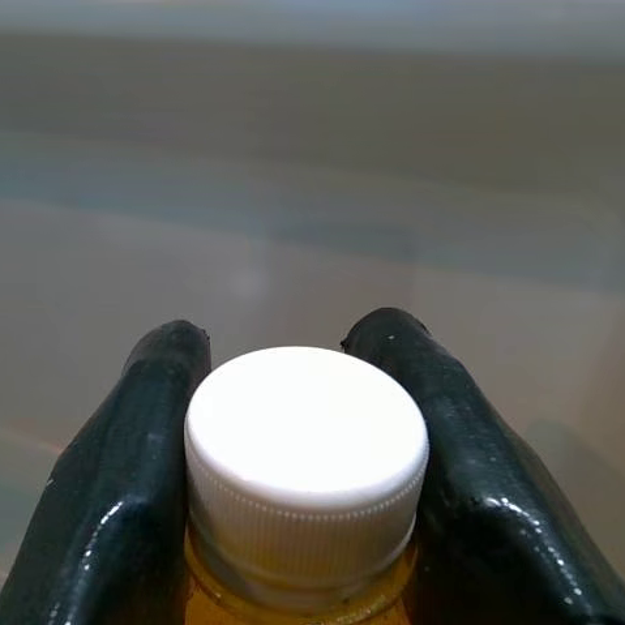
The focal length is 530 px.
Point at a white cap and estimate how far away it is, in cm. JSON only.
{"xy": [307, 442], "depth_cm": 6.0}
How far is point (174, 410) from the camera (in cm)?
6.8
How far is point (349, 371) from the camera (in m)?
0.071
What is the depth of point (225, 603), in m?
0.064
